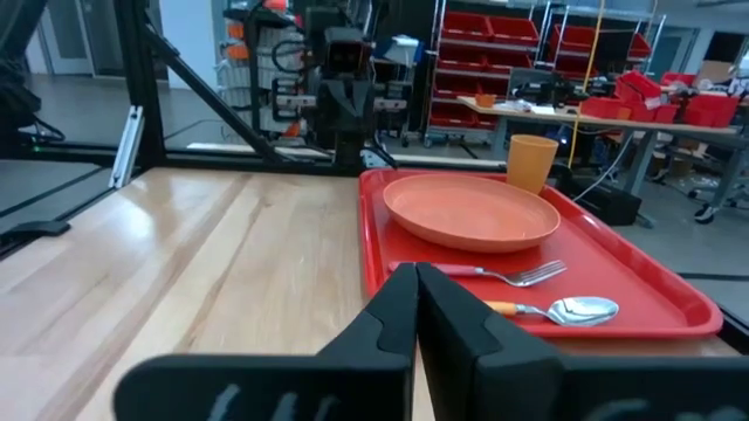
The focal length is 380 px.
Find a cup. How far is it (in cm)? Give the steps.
Position in the image: (531, 147)
Edges: (509, 155), (549, 168)
Size in the image = √((549 − 509)² + (168 − 155)²) = 42 px
True size ≈ 6.9 cm
Distance = focal length × true size ÷ size in the image = 380 × 6.9 ÷ 42 = 62.4 cm
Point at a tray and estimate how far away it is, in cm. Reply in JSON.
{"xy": [667, 310], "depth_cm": 39.1}
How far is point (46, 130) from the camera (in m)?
0.686
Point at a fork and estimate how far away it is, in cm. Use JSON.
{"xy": [527, 278], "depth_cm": 42.4}
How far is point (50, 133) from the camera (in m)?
0.691
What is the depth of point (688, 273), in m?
2.209
